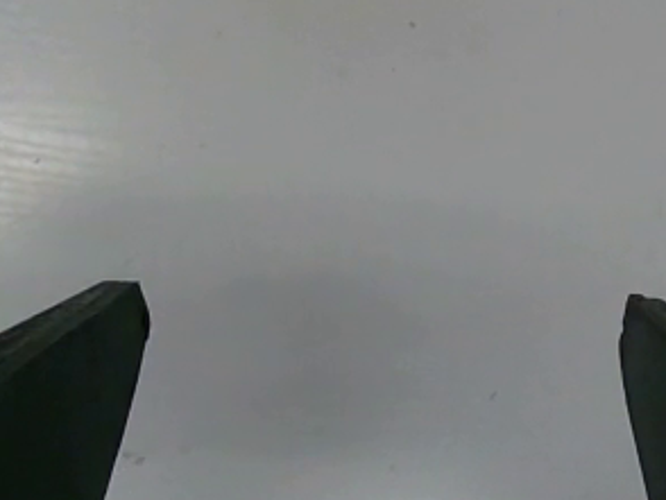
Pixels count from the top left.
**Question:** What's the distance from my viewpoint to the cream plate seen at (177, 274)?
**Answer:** I'd need a view that shows the cream plate, and this one doesn't.

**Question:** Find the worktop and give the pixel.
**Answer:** (368, 1)

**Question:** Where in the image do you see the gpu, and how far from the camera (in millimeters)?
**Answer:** I can't see the gpu here.

